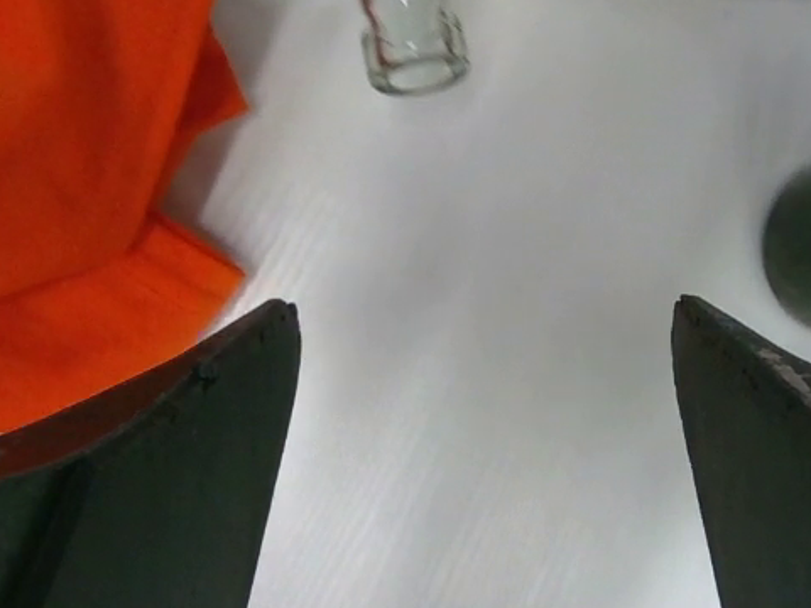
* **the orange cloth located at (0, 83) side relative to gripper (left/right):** left
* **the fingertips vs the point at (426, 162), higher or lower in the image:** lower
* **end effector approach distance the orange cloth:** 3 inches
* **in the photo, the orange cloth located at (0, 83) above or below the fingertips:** above
